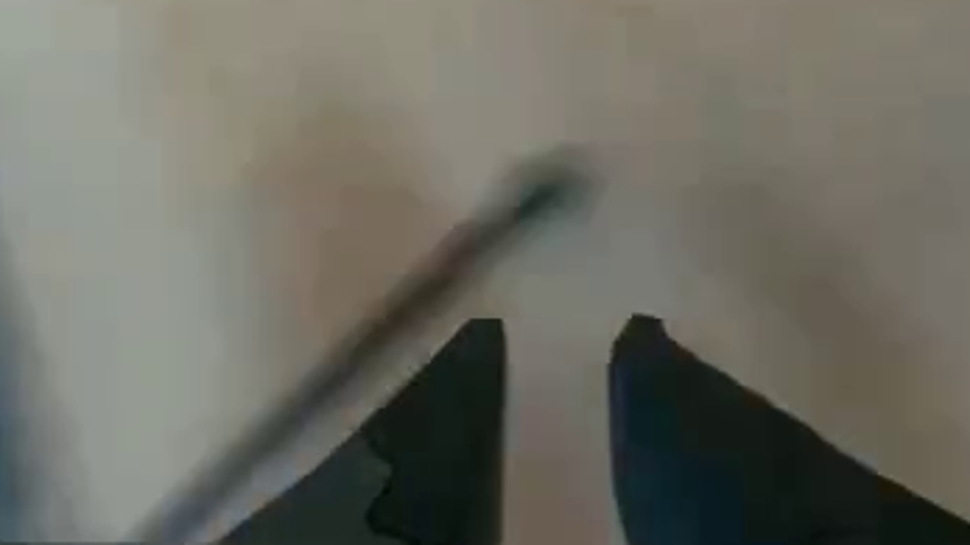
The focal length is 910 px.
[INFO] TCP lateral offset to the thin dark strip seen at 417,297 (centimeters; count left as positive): 2.1
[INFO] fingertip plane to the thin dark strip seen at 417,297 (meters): 0.035
